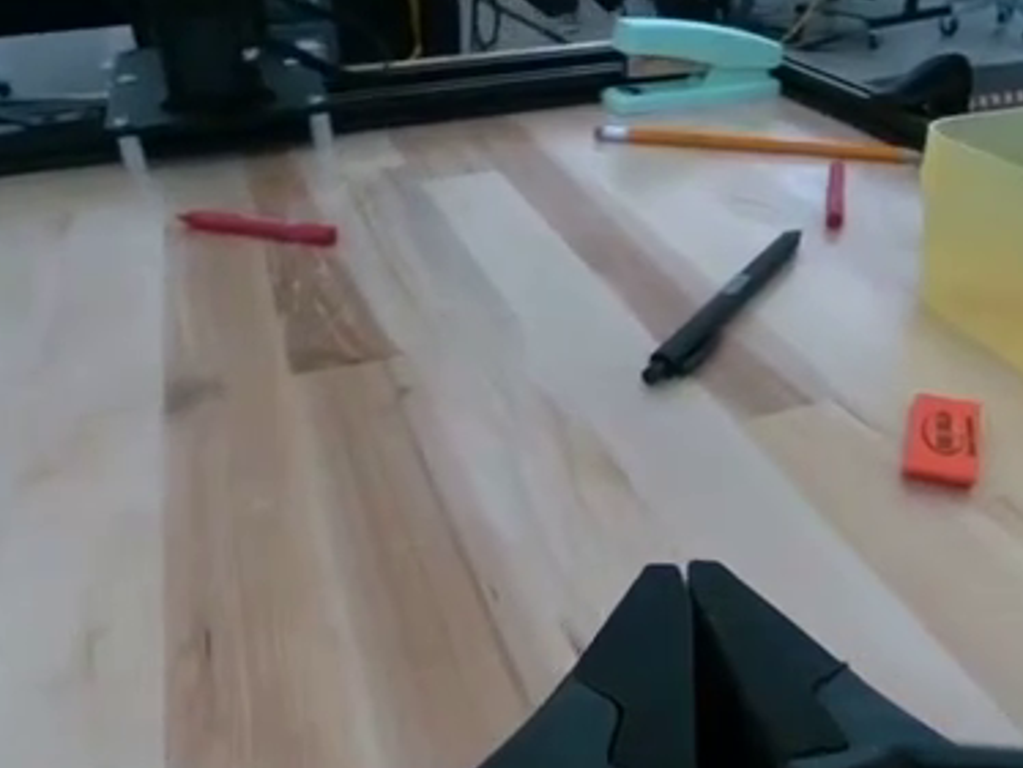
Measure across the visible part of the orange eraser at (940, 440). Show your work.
Actual size ~ 2.2 cm
Opposite edges: (905, 437), (979, 444)
Apparent size = sqrt((979 - 905)**2 + (444 - 437)**2) = 74 px
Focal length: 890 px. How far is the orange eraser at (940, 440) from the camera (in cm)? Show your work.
Depth = focal length * actual size / apparent size = 890 * 2.2 / 74 = 26.5 cm
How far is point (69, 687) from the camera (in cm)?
20.9
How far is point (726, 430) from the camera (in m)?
0.289
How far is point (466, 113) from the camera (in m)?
0.572
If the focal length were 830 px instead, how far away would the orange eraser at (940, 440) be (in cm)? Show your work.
Depth = focal length * actual size / apparent size = 830 * 2.2 / 74 = 24.7 cm
